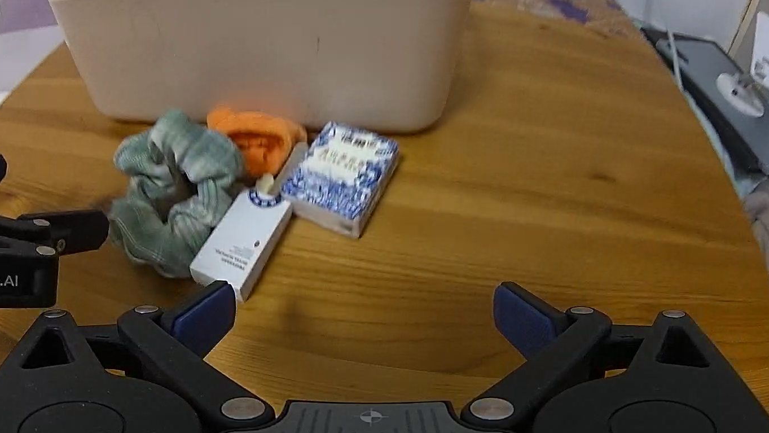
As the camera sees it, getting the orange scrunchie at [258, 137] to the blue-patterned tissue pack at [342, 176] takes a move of 5.5 cm right, 2.6 cm down and 2.0 cm back.
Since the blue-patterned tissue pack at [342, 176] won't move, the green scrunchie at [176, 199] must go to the right in the image to meet it.
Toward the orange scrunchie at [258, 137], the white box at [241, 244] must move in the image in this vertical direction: up.
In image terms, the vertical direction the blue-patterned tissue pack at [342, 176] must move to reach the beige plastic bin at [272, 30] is up.
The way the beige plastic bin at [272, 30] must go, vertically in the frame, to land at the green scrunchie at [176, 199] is down.
